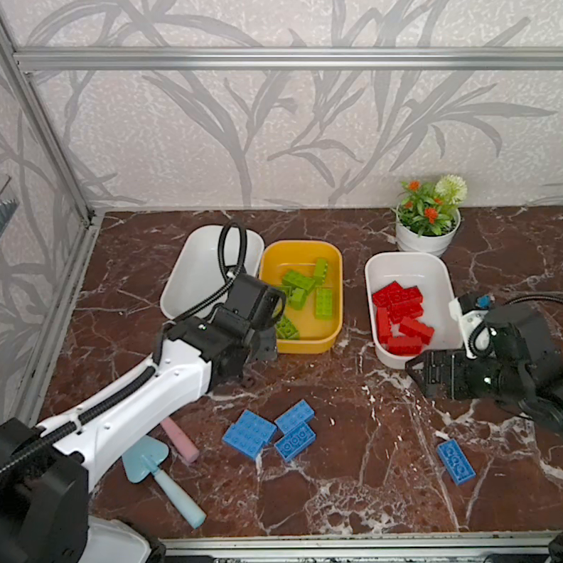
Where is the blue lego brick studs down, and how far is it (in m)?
(296, 440), 0.870 m
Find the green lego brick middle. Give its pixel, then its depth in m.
(325, 308), 1.033 m
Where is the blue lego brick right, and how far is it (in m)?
(458, 465), 0.843 m
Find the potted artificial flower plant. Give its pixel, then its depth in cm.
(427, 217), 101.7 cm
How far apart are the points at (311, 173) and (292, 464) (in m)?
0.632
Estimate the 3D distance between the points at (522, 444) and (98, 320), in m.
0.821
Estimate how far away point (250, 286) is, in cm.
66.3
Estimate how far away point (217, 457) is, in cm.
87.1
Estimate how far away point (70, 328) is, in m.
1.035
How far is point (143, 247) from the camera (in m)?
1.167
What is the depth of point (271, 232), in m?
1.197
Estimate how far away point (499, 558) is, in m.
0.768
